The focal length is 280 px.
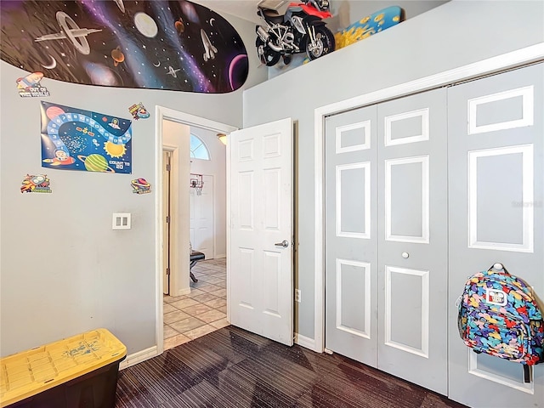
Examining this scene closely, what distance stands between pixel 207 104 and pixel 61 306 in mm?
2023

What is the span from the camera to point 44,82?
1822 millimetres

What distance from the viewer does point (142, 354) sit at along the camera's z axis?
2248 mm

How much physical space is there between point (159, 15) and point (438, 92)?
7.55 ft

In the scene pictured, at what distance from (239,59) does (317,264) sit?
227 centimetres

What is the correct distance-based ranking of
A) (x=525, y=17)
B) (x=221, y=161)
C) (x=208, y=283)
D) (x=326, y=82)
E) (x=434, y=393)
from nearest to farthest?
(x=525, y=17), (x=434, y=393), (x=326, y=82), (x=208, y=283), (x=221, y=161)

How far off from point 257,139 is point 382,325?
189 centimetres

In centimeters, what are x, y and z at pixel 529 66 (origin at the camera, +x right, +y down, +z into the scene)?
(137, -73, 148)

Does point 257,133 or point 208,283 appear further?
point 208,283

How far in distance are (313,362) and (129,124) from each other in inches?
93.6

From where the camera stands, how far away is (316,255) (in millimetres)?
2371

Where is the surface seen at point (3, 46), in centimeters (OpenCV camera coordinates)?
(-164, -96, 170)

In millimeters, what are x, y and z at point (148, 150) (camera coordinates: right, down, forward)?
(-1021, -446, 2289)

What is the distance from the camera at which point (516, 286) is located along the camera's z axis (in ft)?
4.76

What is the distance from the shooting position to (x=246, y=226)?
2.76 m

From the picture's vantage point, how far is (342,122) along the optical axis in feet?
7.37

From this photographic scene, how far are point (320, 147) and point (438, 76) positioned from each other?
3.06ft

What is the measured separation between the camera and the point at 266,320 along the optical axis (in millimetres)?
2598

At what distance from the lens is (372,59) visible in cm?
206

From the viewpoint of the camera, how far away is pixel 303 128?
248 cm

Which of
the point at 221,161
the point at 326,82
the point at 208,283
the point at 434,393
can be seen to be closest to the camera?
the point at 434,393

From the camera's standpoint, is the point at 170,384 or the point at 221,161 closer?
the point at 170,384

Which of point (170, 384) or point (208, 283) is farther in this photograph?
point (208, 283)
